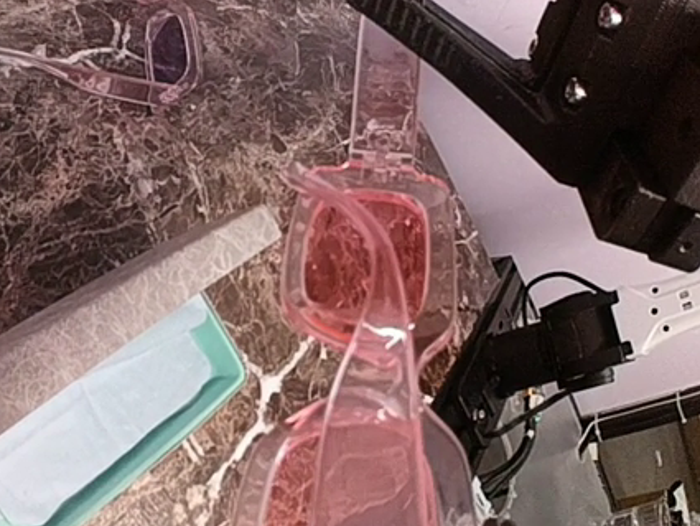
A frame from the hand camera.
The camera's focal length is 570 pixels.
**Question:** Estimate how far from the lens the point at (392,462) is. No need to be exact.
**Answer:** I'd estimate 9 cm.

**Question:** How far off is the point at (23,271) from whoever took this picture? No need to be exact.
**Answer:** It's roughly 22 cm from the lens.

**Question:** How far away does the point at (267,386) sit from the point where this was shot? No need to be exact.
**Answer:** About 32 cm from the camera.

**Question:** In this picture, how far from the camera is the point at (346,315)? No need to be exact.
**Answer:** I'd say 13 cm.

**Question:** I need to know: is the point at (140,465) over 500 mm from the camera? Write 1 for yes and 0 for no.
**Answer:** 0

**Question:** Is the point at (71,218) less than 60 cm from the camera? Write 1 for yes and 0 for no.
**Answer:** 1

